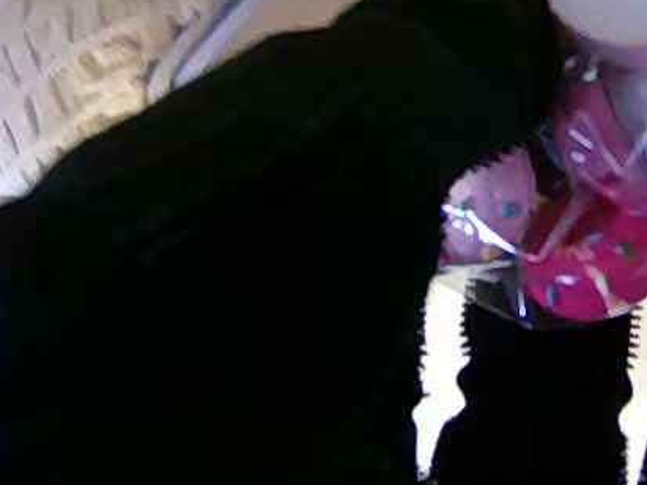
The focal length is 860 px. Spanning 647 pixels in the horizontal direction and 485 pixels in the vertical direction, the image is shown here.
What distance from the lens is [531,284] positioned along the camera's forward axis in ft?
0.368

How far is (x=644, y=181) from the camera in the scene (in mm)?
101

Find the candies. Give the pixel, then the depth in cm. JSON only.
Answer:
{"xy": [646, 82], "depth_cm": 9.4}

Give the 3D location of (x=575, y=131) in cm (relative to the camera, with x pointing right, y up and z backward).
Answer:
(3.1, 1.4, -10.1)

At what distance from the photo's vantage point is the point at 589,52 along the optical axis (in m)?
0.095

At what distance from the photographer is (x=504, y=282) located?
114mm

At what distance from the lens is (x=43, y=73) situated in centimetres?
51.3

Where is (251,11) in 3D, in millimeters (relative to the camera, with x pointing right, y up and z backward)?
(-40, 135, -504)

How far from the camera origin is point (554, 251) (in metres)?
0.109

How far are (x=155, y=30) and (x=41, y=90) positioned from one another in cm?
7.0

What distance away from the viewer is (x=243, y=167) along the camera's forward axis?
66mm

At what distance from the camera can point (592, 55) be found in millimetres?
95
